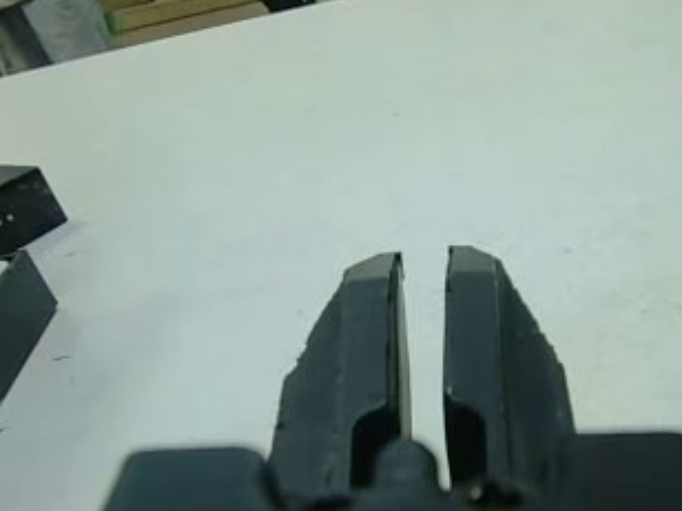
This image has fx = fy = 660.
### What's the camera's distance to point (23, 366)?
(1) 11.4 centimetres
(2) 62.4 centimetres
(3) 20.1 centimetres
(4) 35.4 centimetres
3

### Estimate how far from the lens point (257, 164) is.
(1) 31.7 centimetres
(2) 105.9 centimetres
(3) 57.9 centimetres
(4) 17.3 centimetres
1

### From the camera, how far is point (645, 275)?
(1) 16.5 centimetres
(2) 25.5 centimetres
1

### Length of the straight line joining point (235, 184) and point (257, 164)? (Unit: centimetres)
2.1 centimetres.

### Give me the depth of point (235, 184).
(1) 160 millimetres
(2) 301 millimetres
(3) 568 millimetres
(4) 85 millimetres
2

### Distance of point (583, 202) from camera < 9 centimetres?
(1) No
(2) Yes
1

